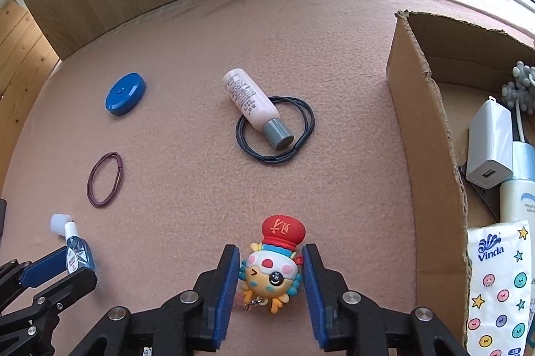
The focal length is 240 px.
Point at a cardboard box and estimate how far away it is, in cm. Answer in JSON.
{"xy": [444, 67], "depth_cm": 13.5}
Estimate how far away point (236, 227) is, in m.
0.15
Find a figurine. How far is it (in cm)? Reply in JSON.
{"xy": [269, 275], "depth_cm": 10.6}
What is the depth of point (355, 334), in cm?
6.1
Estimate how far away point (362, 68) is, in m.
0.17
